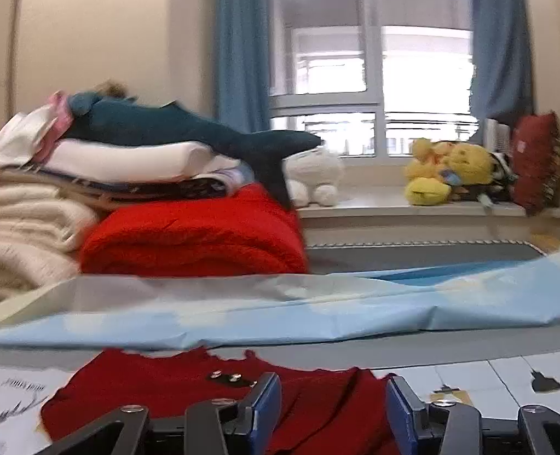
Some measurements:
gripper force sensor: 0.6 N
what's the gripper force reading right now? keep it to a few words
0.6 N
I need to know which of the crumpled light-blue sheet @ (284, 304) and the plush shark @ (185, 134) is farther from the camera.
plush shark
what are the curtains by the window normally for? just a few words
blocking light and giving privacy
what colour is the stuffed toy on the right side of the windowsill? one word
yellow
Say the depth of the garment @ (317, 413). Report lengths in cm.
46.3
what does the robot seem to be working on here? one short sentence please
it seems to be handling or folding a piece of clothing laid out in front of it.
